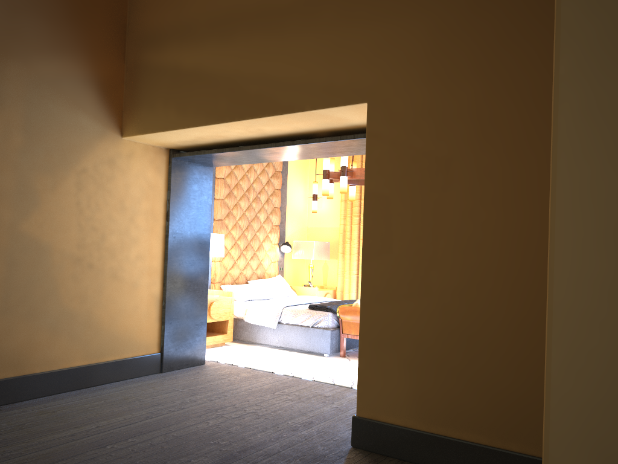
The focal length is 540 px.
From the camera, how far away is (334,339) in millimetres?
6313

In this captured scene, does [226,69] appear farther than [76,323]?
No

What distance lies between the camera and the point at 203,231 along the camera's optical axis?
222 inches

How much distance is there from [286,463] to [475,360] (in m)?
1.23

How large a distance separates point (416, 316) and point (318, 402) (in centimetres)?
159

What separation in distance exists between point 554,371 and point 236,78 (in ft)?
12.7

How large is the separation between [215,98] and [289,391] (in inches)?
101

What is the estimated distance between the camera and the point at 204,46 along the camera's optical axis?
430 centimetres

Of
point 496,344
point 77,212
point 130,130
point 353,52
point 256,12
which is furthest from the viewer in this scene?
point 130,130

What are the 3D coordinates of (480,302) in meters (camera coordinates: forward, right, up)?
(3.00, 0.96, -0.33)

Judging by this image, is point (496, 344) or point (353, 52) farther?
point (353, 52)

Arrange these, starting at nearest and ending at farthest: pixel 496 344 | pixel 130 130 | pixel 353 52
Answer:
pixel 496 344 < pixel 353 52 < pixel 130 130

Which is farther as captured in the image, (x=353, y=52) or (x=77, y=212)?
(x=77, y=212)

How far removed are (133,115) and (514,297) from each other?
3564 mm

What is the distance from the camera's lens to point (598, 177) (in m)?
0.57

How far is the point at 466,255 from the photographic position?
3.05 meters

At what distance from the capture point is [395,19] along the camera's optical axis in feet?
11.0

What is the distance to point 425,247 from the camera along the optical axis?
10.5 feet

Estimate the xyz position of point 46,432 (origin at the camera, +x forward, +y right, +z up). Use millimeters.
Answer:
(3446, -1689, -1220)

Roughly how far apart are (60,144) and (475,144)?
325 cm

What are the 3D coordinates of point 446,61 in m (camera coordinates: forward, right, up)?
(3.16, 0.82, 1.07)

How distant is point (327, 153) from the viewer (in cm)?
472

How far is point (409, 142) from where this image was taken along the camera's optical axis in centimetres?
328
